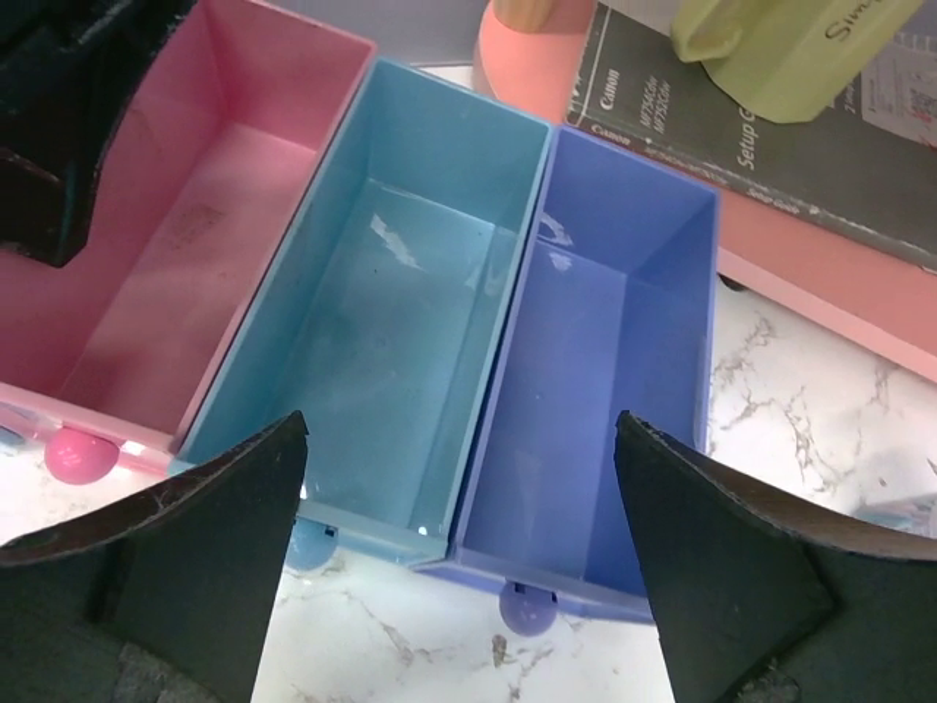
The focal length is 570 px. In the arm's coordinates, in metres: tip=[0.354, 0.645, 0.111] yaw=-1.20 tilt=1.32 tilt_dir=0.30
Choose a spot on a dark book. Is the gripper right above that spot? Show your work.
Dark book: pixel (851, 176)
Going straight down, the gripper lands at: (403, 498)
Offset right in the picture ≈ 0.229 m
Offset up in the picture ≈ 0.173 m
Picture right, in the arm's axes = (cos(yaw), sin(yaw)) = (cos(-1.20), sin(-1.20)) = (0.362, -0.932)
Picture up, in the arm's axes = (-sin(yaw), cos(yaw)) = (0.932, 0.362)
Move = offset right × picture right + offset up × picture up = 0.229 × (0.362, -0.932) + 0.173 × (0.932, 0.362) = (0.244, -0.151) m
Target = tip + move = (0.354, 0.645) + (0.244, -0.151) = (0.598, 0.494) m
Length of the move = √(0.244² + (-0.151)²) = 0.287 m
Lined up (within 0.02 m)? 0.287 ≥ 0.02, so no
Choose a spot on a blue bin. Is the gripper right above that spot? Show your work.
Blue bin: pixel (609, 322)
Going straight down, the gripper lands at: (403, 498)
Offset right in the picture ≈ 0.098 m
Offset up in the picture ≈ 0.089 m
Picture right, in the arm's axes = (cos(yaw), sin(yaw)) = (cos(-1.20), sin(-1.20)) = (0.362, -0.932)
Picture up, in the arm's axes = (-sin(yaw), cos(yaw)) = (0.932, 0.362)
Move = offset right × picture right + offset up × picture up = 0.098 × (0.362, -0.932) + 0.089 × (0.932, 0.362) = (0.118, -0.059) m
Target = tip + move = (0.354, 0.645) + (0.118, -0.059) = (0.472, 0.586) m
Length of the move = √(0.118² + (-0.059)²) = 0.132 m
Lined up (within 0.02 m)? 0.132 ≥ 0.02, so no
